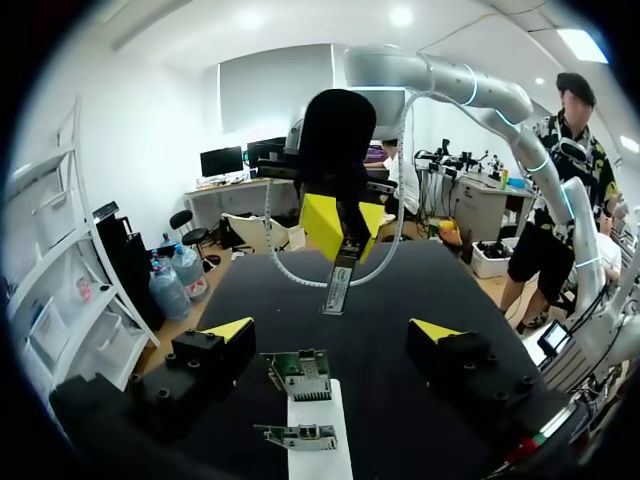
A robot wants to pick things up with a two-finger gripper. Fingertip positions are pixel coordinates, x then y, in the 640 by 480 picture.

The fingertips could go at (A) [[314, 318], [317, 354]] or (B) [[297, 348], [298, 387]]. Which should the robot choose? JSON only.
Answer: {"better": "B", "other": "misses"}

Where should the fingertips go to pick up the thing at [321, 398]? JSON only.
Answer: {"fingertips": [[258, 368], [337, 364]]}

